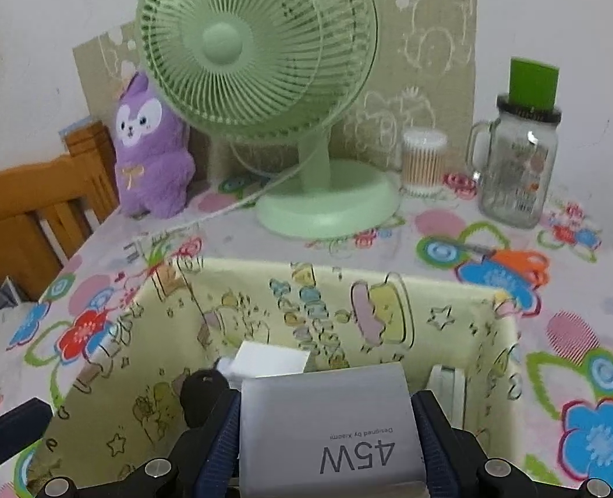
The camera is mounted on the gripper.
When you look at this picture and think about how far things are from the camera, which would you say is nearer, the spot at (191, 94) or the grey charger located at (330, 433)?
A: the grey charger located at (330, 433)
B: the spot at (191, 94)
A: the grey charger located at (330, 433)
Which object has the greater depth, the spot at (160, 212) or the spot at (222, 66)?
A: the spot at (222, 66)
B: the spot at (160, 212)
B: the spot at (160, 212)
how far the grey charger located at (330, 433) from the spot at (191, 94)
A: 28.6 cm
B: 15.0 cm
A: 28.6 cm
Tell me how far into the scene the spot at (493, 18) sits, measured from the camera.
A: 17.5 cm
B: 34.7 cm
B: 34.7 cm
